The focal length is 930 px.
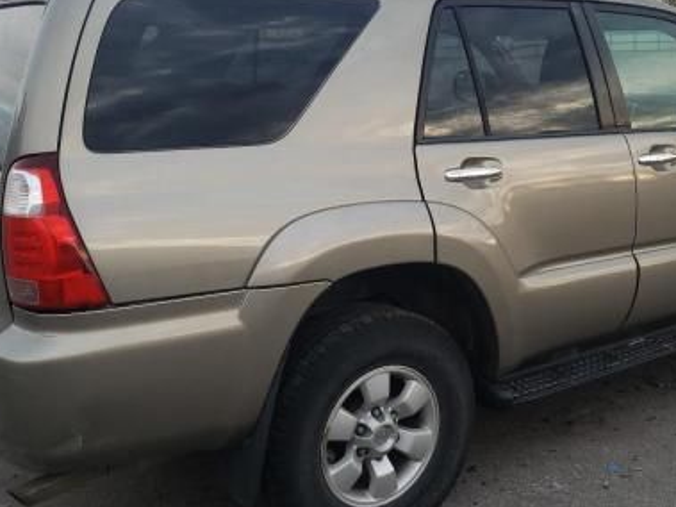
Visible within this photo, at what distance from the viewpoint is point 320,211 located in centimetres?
280

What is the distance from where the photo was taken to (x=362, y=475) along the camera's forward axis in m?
3.06

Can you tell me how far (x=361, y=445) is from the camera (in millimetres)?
3004

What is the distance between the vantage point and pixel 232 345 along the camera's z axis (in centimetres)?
266

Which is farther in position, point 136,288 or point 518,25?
point 518,25

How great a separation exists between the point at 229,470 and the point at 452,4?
5.79ft

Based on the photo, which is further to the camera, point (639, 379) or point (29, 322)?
point (639, 379)

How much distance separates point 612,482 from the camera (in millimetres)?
3463

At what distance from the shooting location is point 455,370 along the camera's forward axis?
314cm

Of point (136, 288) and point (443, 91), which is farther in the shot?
point (443, 91)

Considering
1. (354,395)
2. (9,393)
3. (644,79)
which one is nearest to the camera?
(9,393)

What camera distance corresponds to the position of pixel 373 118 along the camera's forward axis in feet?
9.77

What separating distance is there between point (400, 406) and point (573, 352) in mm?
949

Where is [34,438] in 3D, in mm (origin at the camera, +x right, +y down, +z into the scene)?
(-803, 490, 2526)

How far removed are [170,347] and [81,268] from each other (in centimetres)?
32

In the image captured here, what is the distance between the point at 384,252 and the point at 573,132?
1040 mm

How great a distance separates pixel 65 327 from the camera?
2493mm

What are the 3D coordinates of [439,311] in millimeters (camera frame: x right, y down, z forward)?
(371, 211, 3357)

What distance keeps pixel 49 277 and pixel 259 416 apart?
736 mm

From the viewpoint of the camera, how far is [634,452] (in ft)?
12.2

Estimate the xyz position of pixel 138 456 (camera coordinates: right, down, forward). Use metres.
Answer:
(-0.56, 0.57, 2.66)

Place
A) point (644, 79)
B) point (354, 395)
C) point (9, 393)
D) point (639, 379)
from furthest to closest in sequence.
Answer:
1. point (639, 379)
2. point (644, 79)
3. point (354, 395)
4. point (9, 393)

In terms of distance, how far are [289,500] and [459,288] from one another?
3.05 ft
